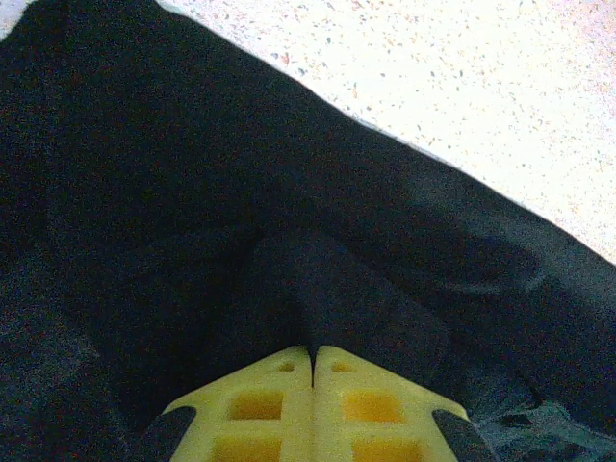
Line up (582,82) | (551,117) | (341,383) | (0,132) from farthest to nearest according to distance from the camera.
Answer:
(582,82) > (551,117) > (0,132) > (341,383)

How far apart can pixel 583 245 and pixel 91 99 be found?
0.321 metres

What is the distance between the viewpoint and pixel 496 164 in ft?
0.805

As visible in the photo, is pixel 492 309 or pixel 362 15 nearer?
pixel 362 15

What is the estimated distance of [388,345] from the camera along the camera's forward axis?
175mm

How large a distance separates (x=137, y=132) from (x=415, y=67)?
16.0 centimetres

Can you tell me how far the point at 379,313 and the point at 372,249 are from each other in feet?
0.106

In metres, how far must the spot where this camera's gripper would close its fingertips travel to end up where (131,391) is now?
0.072

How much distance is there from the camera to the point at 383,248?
0.191 metres

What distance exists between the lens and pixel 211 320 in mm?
142

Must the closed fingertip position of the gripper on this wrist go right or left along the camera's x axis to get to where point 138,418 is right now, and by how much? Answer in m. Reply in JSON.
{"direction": "left", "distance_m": 0.058}

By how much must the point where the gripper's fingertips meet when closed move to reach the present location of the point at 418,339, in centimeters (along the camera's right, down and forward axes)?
(5.4, 2.0, 9.5)

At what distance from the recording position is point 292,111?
0.171 metres

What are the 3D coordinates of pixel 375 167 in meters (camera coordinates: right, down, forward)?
(0.034, -0.032, 0.190)

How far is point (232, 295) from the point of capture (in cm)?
14.6

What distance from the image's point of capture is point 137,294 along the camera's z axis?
13.2 cm

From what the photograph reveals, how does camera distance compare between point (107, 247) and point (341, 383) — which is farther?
point (107, 247)

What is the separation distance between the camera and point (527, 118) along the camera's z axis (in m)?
0.268

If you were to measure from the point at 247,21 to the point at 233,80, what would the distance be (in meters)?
0.033

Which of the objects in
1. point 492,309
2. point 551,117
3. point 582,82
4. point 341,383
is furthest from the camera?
point 582,82

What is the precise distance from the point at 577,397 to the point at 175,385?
25.9 centimetres

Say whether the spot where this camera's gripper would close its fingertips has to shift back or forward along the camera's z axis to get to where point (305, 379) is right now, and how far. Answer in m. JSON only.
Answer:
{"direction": "back", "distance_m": 0.019}

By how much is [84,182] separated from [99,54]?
0.047 m

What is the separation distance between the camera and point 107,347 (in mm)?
125

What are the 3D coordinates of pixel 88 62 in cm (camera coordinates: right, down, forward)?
(-7.7, -5.9, 13.0)

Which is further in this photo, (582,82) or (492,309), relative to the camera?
(582,82)

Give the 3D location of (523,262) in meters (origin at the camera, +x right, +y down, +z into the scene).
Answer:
(0.137, 0.020, 0.237)
